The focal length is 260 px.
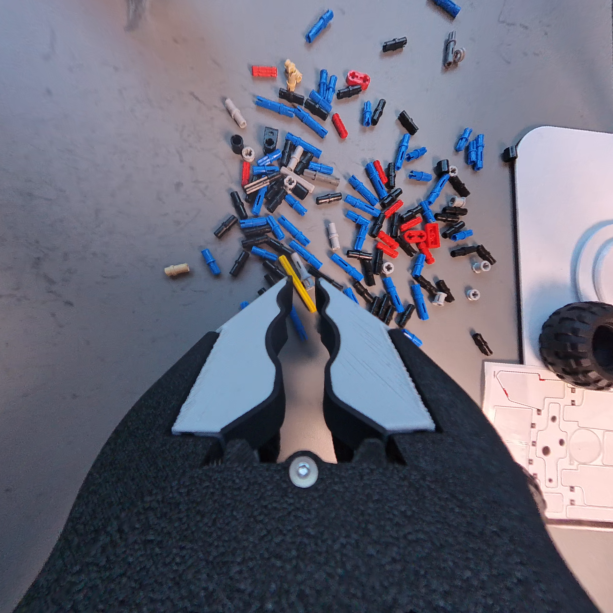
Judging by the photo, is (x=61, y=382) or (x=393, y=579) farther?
(x=61, y=382)

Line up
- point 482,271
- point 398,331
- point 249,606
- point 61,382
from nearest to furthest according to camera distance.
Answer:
point 249,606, point 398,331, point 61,382, point 482,271

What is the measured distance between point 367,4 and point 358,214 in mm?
148

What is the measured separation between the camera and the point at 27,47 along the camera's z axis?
0.14 meters

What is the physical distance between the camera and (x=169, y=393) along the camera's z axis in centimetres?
7.2

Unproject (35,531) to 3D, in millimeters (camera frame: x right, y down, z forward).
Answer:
(-140, 116, 133)

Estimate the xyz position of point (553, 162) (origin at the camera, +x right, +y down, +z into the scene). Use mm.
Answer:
(181, -106, 189)

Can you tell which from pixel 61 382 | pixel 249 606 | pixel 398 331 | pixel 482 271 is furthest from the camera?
pixel 482 271

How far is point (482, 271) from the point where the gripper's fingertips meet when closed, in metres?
0.13

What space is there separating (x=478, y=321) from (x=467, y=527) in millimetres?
164

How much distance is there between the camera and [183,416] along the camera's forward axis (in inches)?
2.60

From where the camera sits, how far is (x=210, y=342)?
0.296 ft

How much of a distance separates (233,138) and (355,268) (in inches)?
4.22

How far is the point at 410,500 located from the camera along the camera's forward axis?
48mm

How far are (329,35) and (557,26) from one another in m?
0.18

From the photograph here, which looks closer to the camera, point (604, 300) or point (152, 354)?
point (152, 354)

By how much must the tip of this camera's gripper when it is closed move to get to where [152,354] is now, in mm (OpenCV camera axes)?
(-88, 42, -6)

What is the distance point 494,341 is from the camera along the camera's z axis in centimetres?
17.9

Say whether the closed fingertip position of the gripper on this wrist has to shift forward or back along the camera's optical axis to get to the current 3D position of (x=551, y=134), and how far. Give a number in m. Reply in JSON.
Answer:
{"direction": "forward", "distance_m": 0.037}

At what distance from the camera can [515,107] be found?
0.624 ft

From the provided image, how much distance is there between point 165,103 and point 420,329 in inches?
8.29

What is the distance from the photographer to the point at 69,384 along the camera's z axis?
139mm

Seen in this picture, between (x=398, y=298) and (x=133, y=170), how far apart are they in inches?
6.92

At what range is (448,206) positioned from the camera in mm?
178

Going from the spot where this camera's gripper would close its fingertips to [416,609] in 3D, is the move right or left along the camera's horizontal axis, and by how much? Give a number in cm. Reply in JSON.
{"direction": "right", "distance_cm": 1.6}

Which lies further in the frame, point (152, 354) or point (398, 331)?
point (152, 354)

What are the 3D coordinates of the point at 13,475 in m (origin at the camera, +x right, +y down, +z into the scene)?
(-0.152, 0.087, 0.133)
